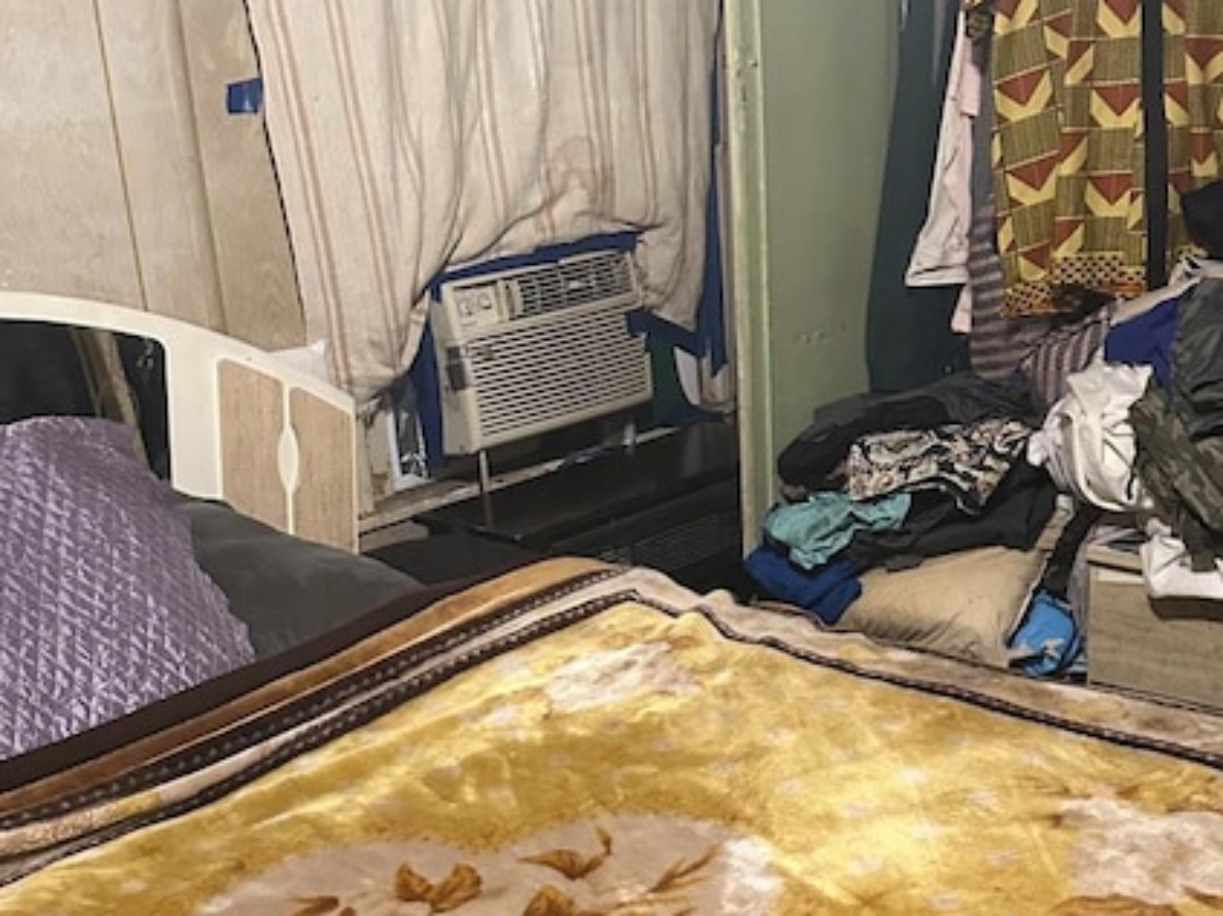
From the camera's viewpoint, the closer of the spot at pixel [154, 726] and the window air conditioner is the spot at pixel [154, 726].
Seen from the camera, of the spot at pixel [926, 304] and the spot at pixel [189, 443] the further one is the spot at pixel [926, 304].
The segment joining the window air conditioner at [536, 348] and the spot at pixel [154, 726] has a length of 1.77 m.
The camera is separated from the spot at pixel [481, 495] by 4.80 m.
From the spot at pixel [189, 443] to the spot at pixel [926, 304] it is 1.74 m.
